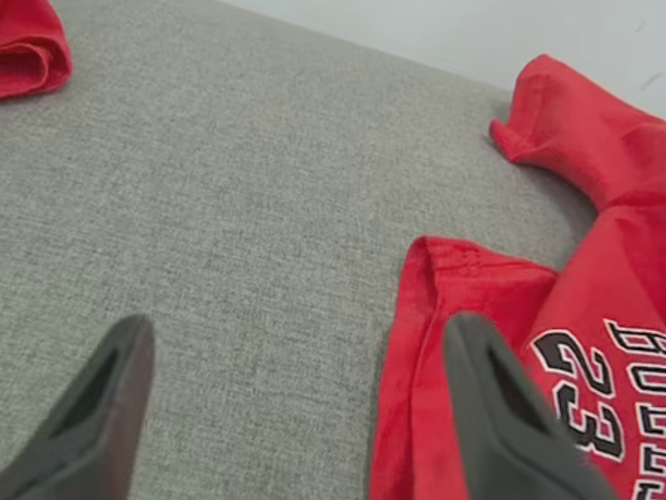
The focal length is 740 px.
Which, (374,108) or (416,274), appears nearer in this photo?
(416,274)

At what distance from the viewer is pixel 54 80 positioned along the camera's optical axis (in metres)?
0.265

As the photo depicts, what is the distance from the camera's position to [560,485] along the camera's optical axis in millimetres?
74

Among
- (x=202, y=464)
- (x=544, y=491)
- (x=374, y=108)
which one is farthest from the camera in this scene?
(x=374, y=108)

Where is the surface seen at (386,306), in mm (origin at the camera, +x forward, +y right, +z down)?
(226, 16, 17)

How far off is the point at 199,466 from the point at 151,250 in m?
0.072

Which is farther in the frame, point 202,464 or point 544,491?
point 202,464

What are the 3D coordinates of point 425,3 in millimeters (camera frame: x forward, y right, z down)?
(597, 73, -198)

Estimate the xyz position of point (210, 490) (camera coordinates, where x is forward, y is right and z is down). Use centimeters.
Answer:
(16.5, -2.8, 5.5)

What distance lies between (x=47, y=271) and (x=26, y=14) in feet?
0.485

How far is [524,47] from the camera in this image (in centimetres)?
61.6

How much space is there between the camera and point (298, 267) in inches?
8.94

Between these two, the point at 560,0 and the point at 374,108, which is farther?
the point at 560,0

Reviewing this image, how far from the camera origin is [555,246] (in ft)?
0.919

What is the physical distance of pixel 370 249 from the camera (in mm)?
245

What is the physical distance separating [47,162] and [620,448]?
190mm

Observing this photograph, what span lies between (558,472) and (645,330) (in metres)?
0.164

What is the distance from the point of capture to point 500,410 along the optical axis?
83 mm

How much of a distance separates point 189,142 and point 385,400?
126 mm

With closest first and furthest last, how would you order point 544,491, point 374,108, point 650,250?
point 544,491 → point 650,250 → point 374,108

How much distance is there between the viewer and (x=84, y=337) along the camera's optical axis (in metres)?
0.184

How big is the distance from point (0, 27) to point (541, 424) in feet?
0.895

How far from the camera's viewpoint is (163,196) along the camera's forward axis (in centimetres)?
23.6
